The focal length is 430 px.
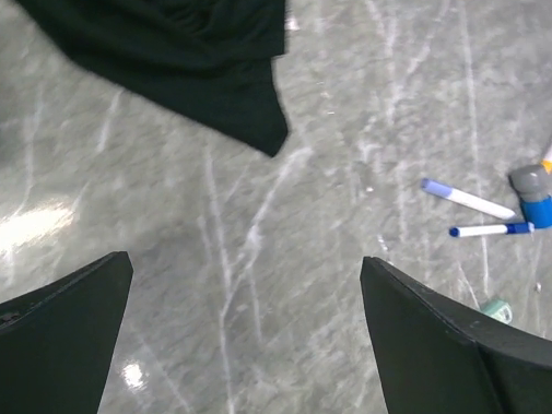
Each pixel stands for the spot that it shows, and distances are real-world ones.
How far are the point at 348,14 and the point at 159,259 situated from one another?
28.0 cm

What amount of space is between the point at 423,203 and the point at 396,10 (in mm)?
192

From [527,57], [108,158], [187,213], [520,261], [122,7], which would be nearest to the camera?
[122,7]

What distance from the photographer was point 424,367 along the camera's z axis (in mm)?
93

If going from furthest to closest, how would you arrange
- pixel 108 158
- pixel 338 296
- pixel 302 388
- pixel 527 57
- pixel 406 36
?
pixel 527 57 → pixel 406 36 → pixel 338 296 → pixel 302 388 → pixel 108 158

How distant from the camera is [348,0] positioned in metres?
0.402

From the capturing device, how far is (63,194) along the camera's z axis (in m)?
0.284

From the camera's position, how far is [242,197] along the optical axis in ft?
1.111

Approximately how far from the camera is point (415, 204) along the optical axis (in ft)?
1.355

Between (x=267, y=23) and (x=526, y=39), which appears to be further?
(x=526, y=39)

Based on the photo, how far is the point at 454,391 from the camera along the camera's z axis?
0.080 metres

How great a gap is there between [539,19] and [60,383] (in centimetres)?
62.2

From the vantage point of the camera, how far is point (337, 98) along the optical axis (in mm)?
386

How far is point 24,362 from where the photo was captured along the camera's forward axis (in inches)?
3.21

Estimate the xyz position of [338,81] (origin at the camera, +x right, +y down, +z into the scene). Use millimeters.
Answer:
(56, -113, 388)

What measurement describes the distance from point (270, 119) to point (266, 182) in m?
0.051

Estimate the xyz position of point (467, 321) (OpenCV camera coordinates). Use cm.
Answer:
(4.0, 2.4, 9.0)

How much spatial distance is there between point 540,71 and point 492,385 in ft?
1.836

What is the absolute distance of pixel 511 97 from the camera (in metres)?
0.487

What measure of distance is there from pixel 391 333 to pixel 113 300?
0.275ft

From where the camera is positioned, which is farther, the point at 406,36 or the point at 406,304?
the point at 406,36

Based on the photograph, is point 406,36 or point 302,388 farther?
point 406,36

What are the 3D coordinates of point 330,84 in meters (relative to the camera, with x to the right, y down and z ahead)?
(0.048, -0.109, 0.384)
